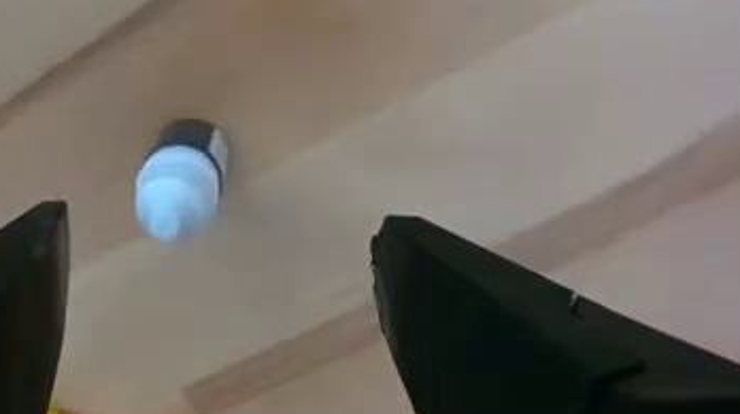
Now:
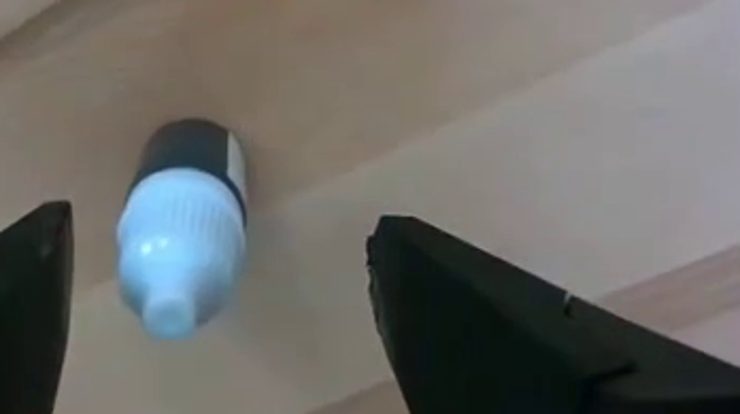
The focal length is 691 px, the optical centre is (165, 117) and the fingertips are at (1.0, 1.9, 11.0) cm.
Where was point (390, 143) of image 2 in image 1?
[335, 127]
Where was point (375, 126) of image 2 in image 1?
[323, 115]
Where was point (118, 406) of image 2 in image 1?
[140, 334]
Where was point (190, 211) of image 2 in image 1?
[180, 168]
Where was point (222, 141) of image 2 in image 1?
[208, 132]
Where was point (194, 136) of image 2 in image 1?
[187, 129]
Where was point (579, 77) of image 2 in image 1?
[467, 76]
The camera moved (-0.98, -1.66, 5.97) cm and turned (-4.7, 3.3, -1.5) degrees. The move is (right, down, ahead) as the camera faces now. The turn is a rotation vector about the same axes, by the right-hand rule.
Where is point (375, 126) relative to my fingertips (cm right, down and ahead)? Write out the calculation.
Same point in image 1: (323, 115)
Lens distortion: small
Without the rotation = (323, 115) rotated by (4.7, -3.3, 1.5) degrees = (283, 62)
Disparity in x = 283 − 375 = -92 px
Pixels from centre = 283 − 165 = 118 px
Depth = (focal length × move right − pixels from centre × move ahead) / disparity = (691 × (-0.98) − 118 × 5.97) / (-92) = (-677.18 − 704.46) / (-92) = -1381.64 / (-92) = 15.0 cm
Right of the camera = (x − centre x) × depth / focal length = (375 − 165) × 15.0 / 691 = 4.6 cm
Down from the camera = (y − centre y) × depth / focal length = (126 − 117) × 15.0 / 691 = 0.2 cm
From the fingertips = (right, down, depth) − fingertips = (4.6, 0.2, 15.0) − (1.0, 1.9, 11.0) = (3.6, -1.7, 4.0) cm
Between the fingers? no
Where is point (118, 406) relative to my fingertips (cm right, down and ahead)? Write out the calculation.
Same point in image 1: (140, 334)
Lens distortion: small
Without the rotation = (140, 334) rotated by (4.7, -3.3, 1.5) degrees = (96, 273)
Disparity in y = 273 − 406 = -133 px
Pixels from centre = 273 − 117 = 156 px
Depth = (focal length × move down − pixels from centre × move ahead) / disparity = (691 × (-1.66) − 156 × 5.97) / (-133) = (-1147.06 − 931.32) / (-133) = -2078.38 / (-133) = 15.6 cm
Right of the camera = (x − centre x) × depth / focal length = (118 − 165) × 15.6 / 691 = -1.1 cm
Down from the camera = (y − centre y) × depth / focal length = (406 − 117) × 15.6 / 691 = 6.5 cm
From the fingertips = (right, down, depth) − fingertips = (-1.1, 6.5, 15.6) − (1.0, 1.9, 11.0) = (-2.1, 4.6, 4.6) cm
Between the fingers? no
